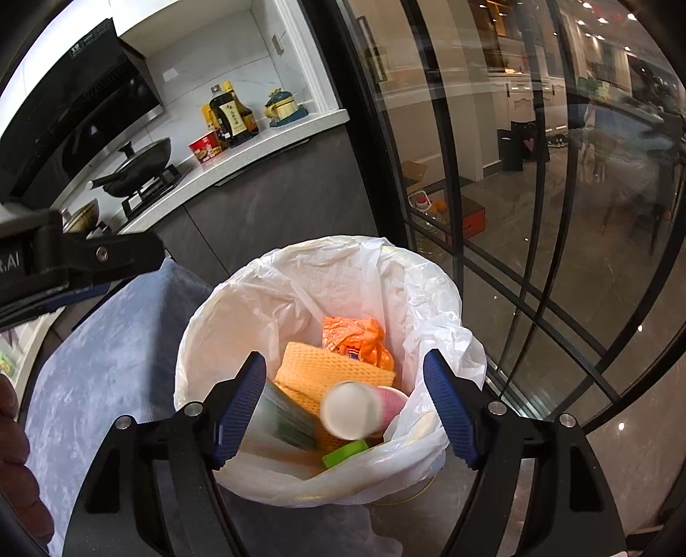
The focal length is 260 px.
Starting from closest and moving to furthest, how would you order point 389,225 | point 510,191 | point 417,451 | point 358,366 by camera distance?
point 417,451, point 358,366, point 510,191, point 389,225

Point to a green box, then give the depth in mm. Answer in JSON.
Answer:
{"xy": [343, 453], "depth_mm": 184}

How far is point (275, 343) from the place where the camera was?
0.328 m

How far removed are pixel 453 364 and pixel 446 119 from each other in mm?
462

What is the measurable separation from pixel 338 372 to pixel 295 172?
0.601 meters

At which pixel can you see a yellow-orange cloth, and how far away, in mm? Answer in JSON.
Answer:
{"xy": [325, 368], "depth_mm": 304}

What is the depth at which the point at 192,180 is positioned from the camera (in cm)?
58.8

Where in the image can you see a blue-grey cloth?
(107, 364)

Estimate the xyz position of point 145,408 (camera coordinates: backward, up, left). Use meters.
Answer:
(-0.187, -0.119, 0.196)

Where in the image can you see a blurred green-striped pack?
(287, 415)

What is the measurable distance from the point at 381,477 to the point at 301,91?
1059mm

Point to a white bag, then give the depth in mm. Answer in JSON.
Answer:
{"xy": [240, 300], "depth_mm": 280}

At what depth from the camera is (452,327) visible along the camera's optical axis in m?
0.154

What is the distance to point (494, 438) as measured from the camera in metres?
0.058

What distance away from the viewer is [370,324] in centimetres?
32.6

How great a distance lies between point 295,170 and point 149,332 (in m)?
0.587

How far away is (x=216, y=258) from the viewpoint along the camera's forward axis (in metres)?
0.744

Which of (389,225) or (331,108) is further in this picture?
(389,225)

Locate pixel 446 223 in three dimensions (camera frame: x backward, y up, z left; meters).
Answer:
(-0.600, 0.158, -0.248)

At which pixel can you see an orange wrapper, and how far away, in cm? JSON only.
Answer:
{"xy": [355, 336], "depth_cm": 32.7}

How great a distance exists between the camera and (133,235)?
84 mm

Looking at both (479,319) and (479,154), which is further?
(479,319)

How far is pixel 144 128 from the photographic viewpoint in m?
0.782
